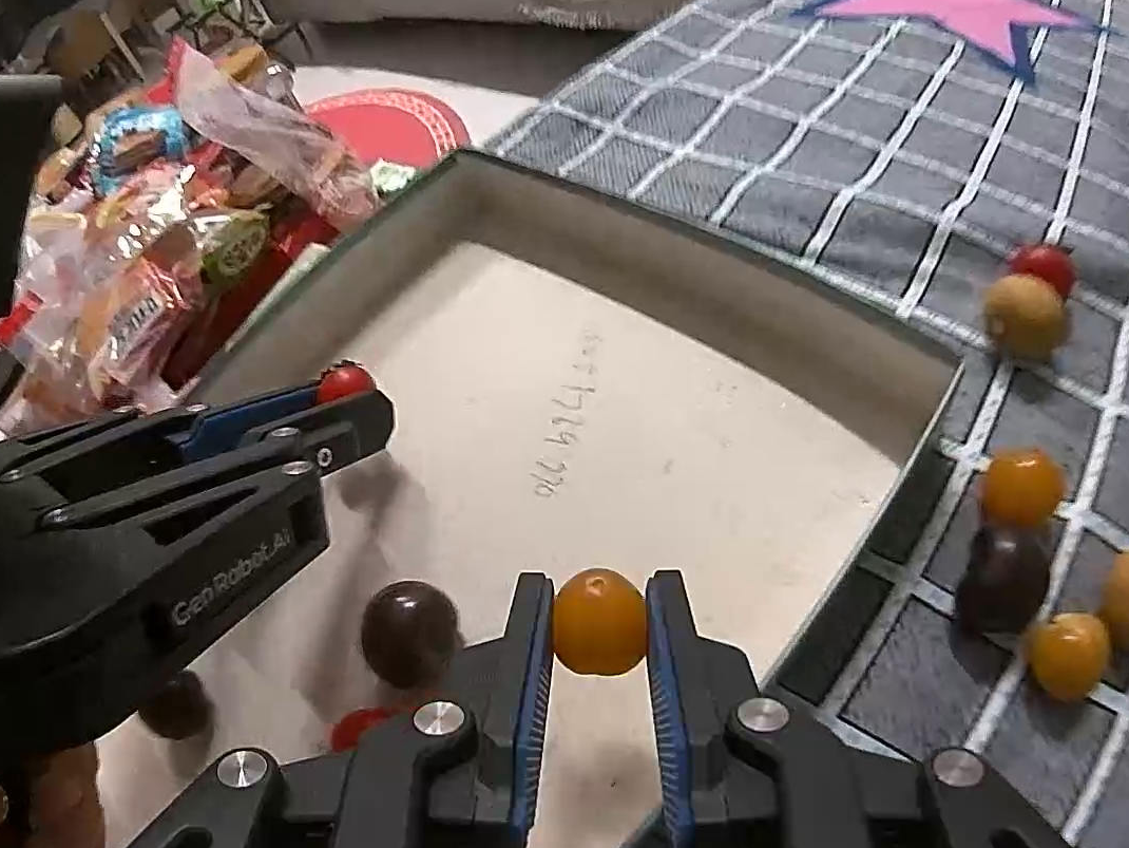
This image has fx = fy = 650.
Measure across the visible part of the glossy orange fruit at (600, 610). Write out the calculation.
Physical size ≈ 2.0 cm
Endpoints: (600, 568), (600, 676)
Size in the image = 676 − 568 = 108 px
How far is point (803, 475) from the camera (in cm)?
17.2
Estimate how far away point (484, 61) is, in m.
1.485
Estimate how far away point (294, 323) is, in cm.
22.5
